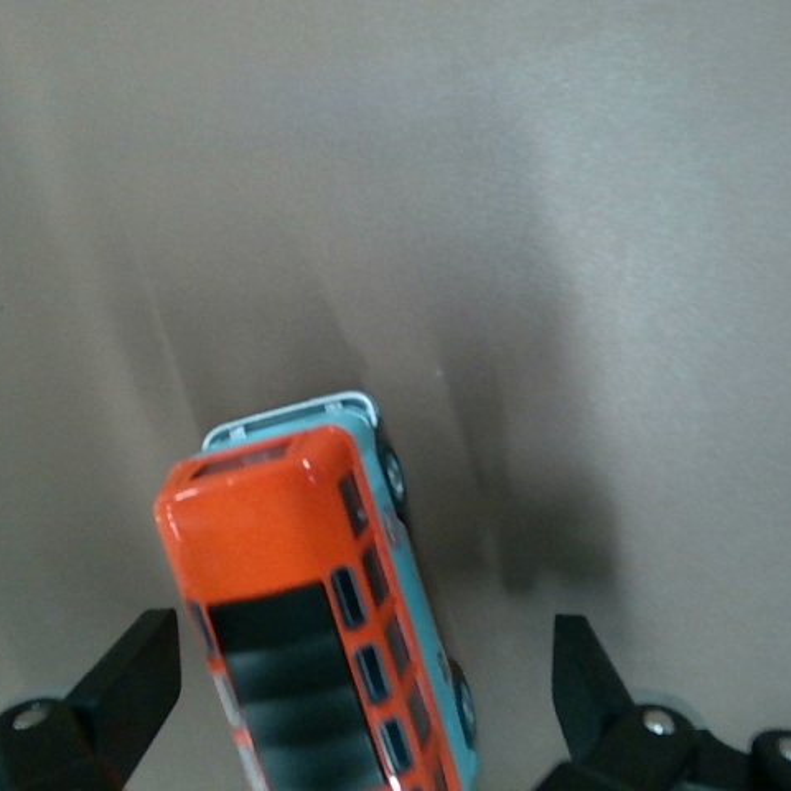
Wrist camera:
Lateral offset, tool tip to the bus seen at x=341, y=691 (centimetres)?
0.5 cm left.

